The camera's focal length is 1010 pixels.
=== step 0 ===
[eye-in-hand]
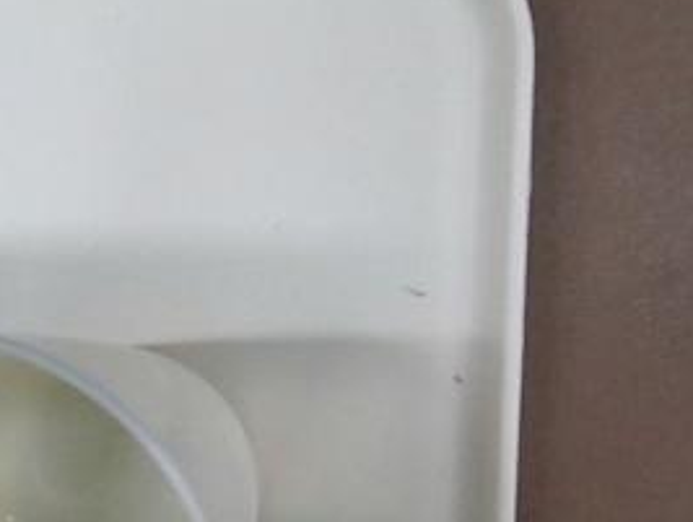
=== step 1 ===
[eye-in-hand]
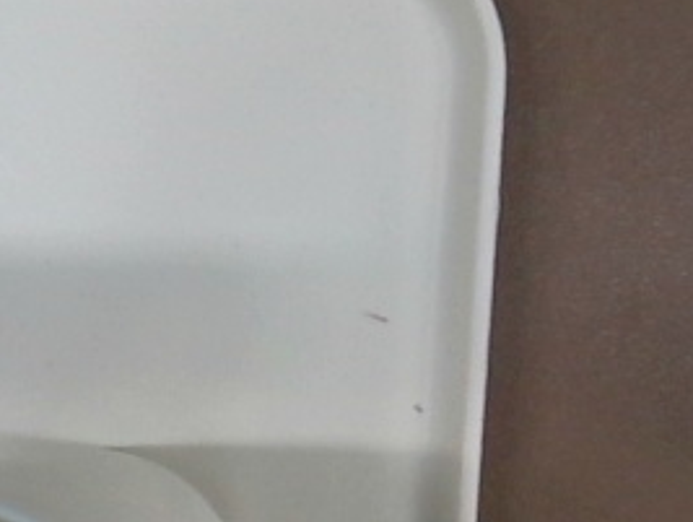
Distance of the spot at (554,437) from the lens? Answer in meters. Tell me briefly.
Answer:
Somewhere near 0.192 metres.
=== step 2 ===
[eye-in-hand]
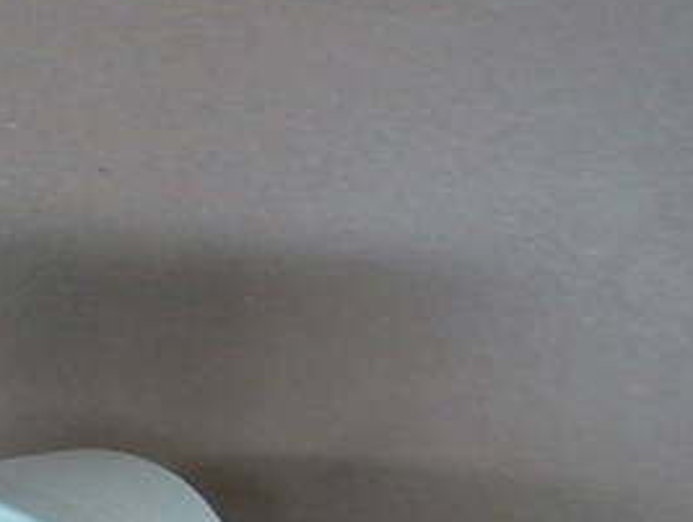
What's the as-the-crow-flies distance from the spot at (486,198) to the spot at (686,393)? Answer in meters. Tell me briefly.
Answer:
About 0.058 metres apart.
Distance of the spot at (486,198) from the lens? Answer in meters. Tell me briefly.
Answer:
About 0.213 metres.
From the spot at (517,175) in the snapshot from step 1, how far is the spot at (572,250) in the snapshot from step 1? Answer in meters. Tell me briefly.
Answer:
roughly 0.018 metres
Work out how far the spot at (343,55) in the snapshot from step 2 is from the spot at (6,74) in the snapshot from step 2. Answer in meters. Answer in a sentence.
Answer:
It comes to 0.074 metres.
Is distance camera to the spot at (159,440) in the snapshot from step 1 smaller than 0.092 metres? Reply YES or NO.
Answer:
NO
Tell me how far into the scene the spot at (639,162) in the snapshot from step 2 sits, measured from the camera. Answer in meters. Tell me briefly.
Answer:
0.212 metres from the camera.
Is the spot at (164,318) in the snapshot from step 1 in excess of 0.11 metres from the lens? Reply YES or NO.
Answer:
YES
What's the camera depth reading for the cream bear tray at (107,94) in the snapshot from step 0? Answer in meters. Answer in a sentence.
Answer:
I'd estimate 0.204 metres.
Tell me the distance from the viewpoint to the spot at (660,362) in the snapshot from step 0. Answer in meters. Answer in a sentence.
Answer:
Its depth is about 0.197 metres.
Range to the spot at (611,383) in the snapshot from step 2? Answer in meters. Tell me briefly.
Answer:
0.212 metres from the camera.
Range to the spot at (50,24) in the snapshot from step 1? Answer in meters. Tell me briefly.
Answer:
Estimated at 0.196 metres.
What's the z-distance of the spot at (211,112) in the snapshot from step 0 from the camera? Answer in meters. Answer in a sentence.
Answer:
The depth is 0.202 metres.
